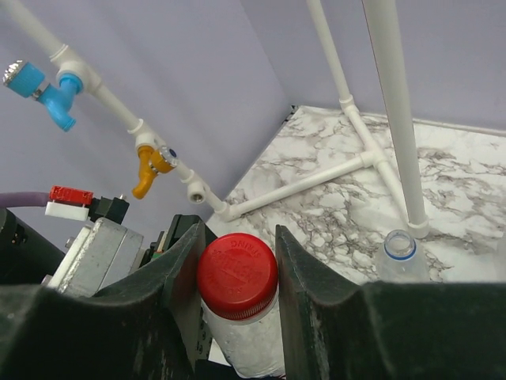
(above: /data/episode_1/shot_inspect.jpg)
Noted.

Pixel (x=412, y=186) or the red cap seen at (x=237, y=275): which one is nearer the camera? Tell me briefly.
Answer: Closer: the red cap seen at (x=237, y=275)
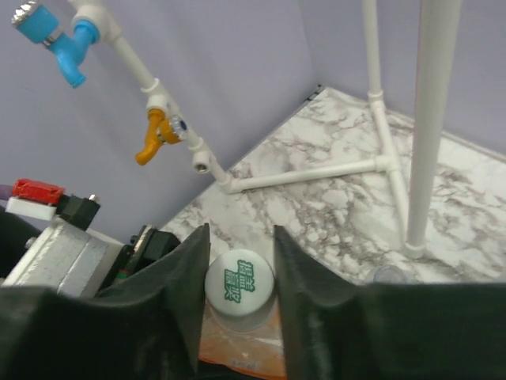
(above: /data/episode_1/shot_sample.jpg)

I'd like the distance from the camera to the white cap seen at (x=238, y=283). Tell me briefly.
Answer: Looks like 122 mm.
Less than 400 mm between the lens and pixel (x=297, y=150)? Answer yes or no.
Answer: no
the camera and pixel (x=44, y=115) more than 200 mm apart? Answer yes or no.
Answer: yes
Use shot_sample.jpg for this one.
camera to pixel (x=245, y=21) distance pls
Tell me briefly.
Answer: Pixel (x=245, y=21) sits about 663 mm away.
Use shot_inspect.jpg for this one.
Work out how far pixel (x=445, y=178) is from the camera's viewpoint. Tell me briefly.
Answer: Maybe 579 mm.
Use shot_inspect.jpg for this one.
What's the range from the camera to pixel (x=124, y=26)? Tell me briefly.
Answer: Close to 568 mm.
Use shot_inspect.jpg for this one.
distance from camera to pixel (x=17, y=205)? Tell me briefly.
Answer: Close to 148 mm.
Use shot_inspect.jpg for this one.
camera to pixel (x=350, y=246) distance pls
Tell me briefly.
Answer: About 586 mm from the camera.
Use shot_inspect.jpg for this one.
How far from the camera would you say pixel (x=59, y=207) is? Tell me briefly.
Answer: Its depth is about 149 mm.
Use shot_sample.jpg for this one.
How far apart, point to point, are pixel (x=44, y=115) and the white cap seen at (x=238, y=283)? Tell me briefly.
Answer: Looks like 558 mm.
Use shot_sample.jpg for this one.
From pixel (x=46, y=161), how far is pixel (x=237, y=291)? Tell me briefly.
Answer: 584 mm or so.
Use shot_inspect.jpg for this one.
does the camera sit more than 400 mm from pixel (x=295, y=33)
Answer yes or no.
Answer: yes
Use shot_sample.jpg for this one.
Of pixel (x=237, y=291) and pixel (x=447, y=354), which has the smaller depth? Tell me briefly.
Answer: Pixel (x=447, y=354) sits closer.
